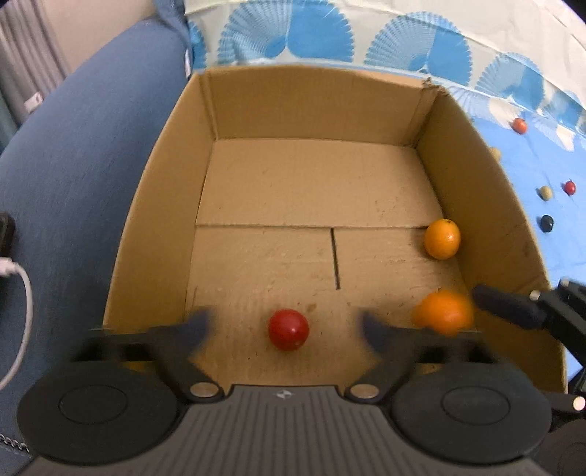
Q1. Next: the blurred orange at column 443, row 311 or the open cardboard box, which is closer to the camera?
A1. the blurred orange

Q2. For this photo, is the small orange at column 442, row 238 or the blue cushion closer to the camera?
A2. the blue cushion

Q3. Need depth of the red tomato from the camera.
A3. 18.6 centimeters

Q4. For my lab report, what is the width of the red tomato?
A4. 3.1 centimeters

